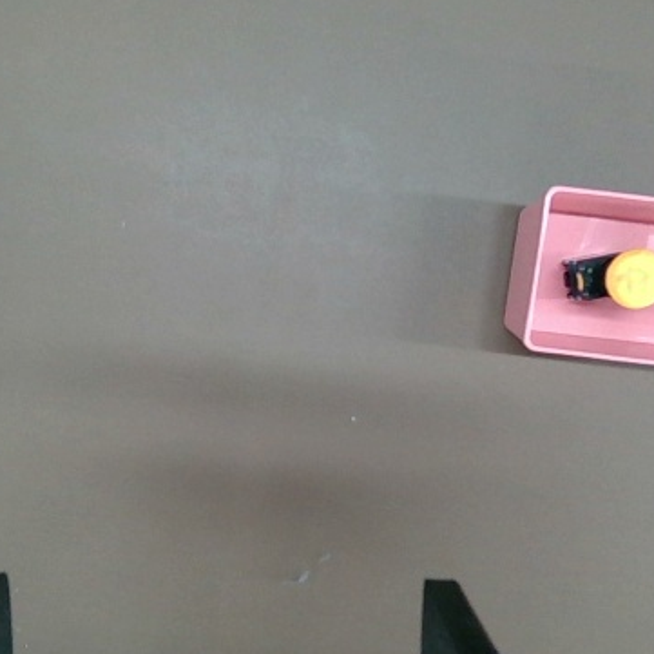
Prompt: How far is the yellow button from where the fingertips are in meters? No need to be exact. Format: JSON
Response: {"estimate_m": 0.39}

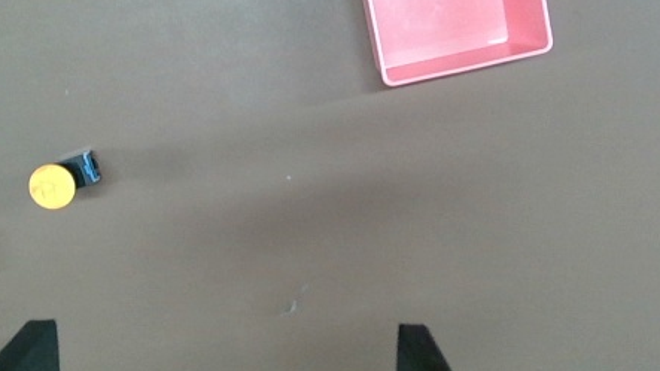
Prompt: How far is the yellow button from where the fingertips are in meters? No need to be exact. Format: JSON
Response: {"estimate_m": 0.37}

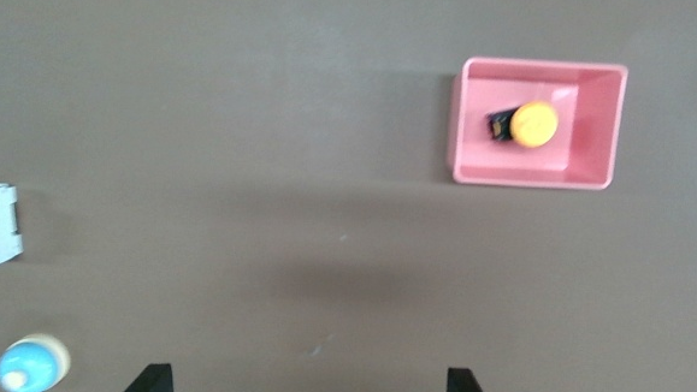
Prompt: How far is the yellow button from where the fingertips are in meters? No need to be exact. Format: JSON
Response: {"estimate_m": 0.33}

